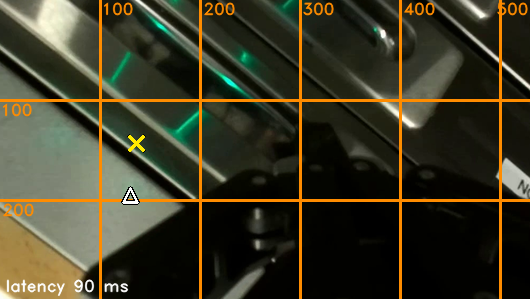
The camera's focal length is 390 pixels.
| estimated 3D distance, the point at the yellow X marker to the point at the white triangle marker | 0.7 in. |
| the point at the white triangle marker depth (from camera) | 5.6 in. |
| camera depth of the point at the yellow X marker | 5.5 in. |
